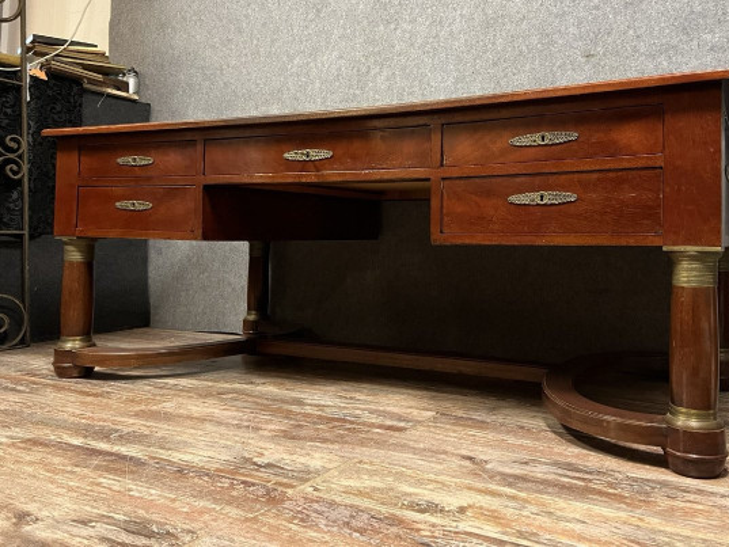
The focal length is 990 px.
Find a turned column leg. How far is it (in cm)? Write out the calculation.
Location: (695, 368)
Opposite edges: (693, 251), (695, 477)
Size in the image = sqrt((695 - 693)^2 + (477 - 251)^2) = 226 px
True size ≈ 43.8 cm
Distance = focal length * true size / size in the image = 990 * 43.8 / 226 = 191.9 cm
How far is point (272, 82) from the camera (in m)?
3.416
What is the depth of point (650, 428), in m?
1.942
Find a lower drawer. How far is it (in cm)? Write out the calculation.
Location: (555, 204)
Opposite edges: (441, 206), (661, 201)
Size in the image = sqrt((661 - 441)^2 + (206 - 201)^2) = 220 px
True size ≈ 46.0 cm
Distance = focal length * true size / size in the image = 990 * 46.0 / 220 = 207.0 cm
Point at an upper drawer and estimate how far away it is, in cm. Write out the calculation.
Location: (321, 151)
Opposite edges: (204, 159), (429, 145)
Size in the image = sqrt((429 - 204)^2 + (159 - 145)^2) = 225 px
True size ≈ 53.6 cm
Distance = focal length * true size / size in the image = 990 * 53.6 / 225 = 235.8 cm
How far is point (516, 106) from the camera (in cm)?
211.2
